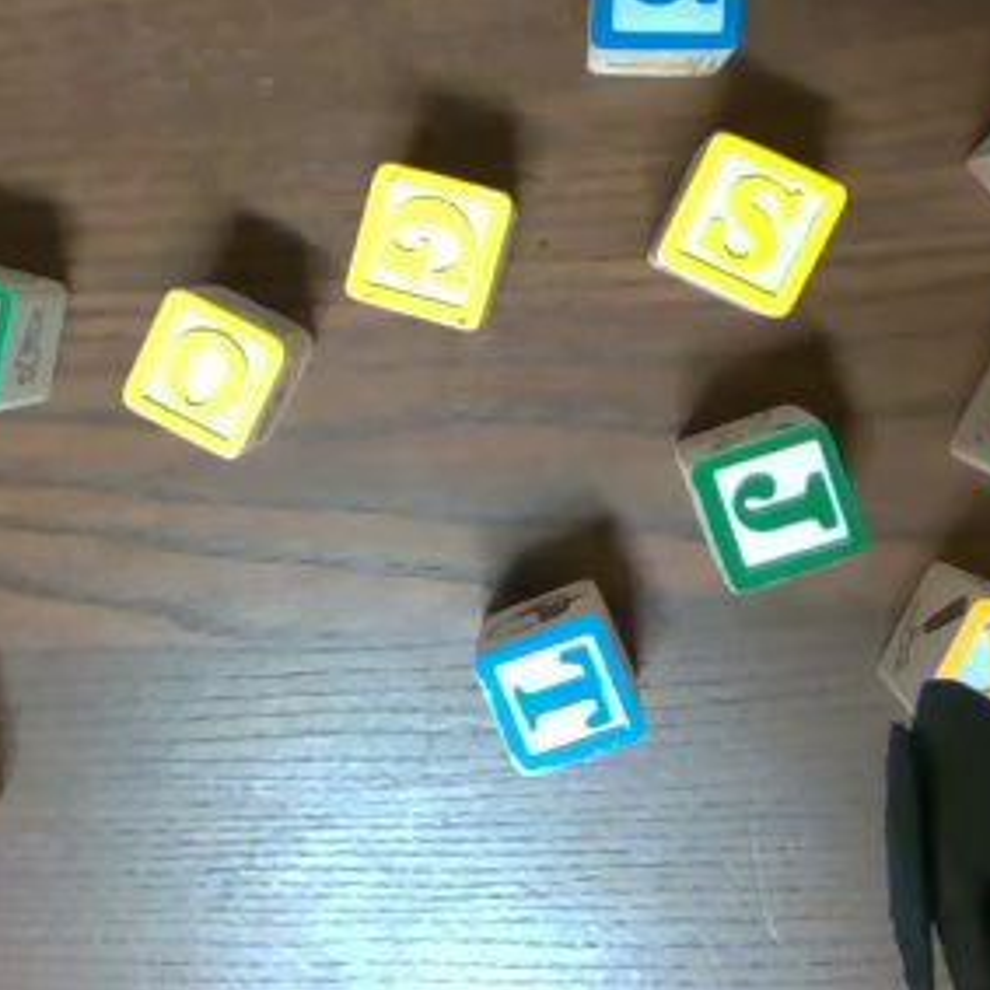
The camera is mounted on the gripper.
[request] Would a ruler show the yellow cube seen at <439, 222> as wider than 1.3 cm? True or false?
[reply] true
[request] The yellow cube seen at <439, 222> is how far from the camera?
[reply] 24.2 cm
